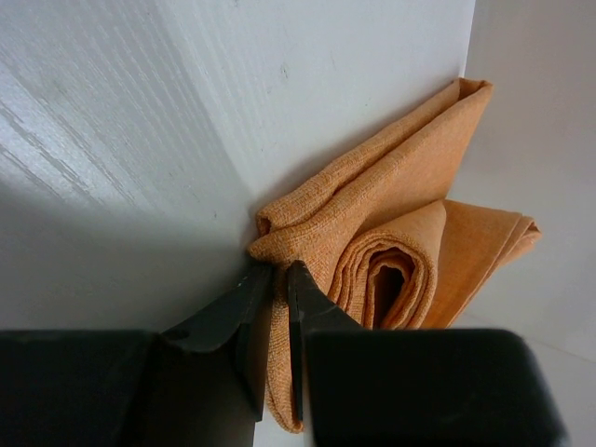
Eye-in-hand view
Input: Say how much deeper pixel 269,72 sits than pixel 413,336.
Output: about 8.4 centimetres
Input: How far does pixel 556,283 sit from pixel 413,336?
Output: about 76.8 centimetres
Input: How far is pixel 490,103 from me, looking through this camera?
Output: about 44.6 centimetres
